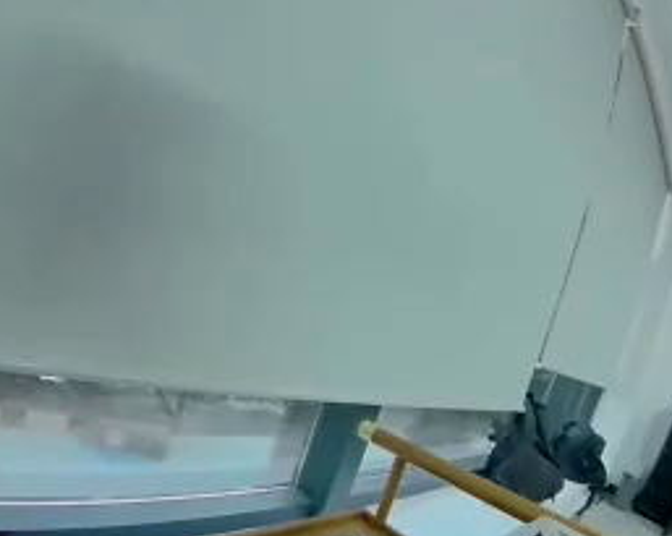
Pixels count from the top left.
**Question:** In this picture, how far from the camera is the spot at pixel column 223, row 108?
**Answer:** around 52.5 cm

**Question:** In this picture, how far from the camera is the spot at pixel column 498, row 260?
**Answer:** around 103.5 cm

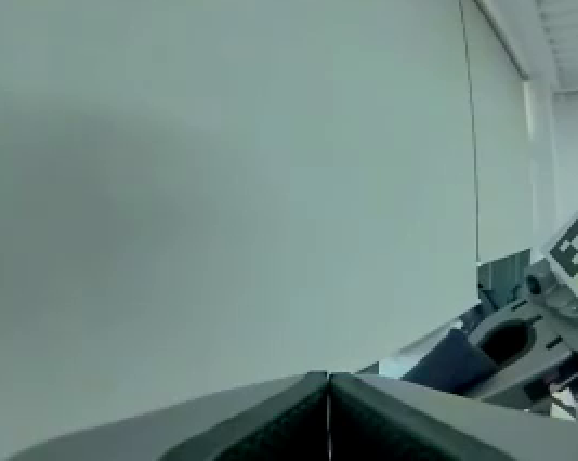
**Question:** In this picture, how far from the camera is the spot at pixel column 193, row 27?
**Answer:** around 54.1 cm

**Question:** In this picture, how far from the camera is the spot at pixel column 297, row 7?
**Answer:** around 71.2 cm

